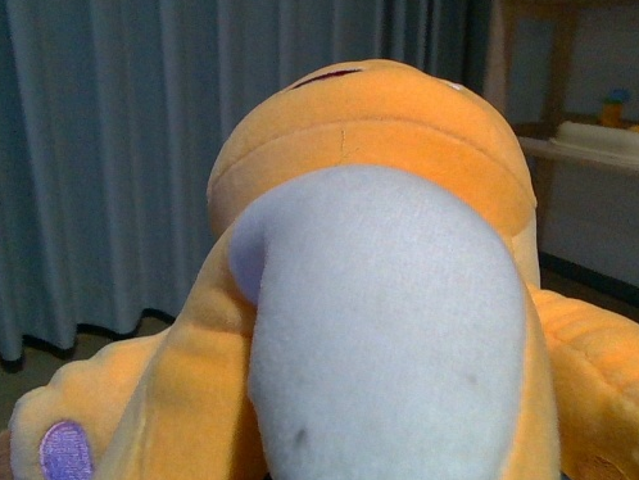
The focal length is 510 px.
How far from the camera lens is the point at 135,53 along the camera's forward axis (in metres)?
1.052

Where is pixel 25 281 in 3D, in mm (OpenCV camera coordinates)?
(-633, 89, 1115)

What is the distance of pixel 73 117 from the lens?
105.6cm

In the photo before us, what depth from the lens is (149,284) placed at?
1.220 meters

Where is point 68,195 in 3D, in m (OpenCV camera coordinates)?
(-0.533, -0.095, 1.095)

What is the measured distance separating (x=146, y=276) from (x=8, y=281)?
0.278 m

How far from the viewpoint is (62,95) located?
1035 millimetres

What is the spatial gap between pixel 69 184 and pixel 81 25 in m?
0.325

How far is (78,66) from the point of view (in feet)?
3.375

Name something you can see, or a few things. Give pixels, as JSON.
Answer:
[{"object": "orange plush", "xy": [375, 293]}]

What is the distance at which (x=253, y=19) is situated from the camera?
3.710ft

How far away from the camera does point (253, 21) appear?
3.713ft

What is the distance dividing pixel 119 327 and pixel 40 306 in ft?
0.569

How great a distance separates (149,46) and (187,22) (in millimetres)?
95

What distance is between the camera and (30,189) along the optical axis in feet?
3.455
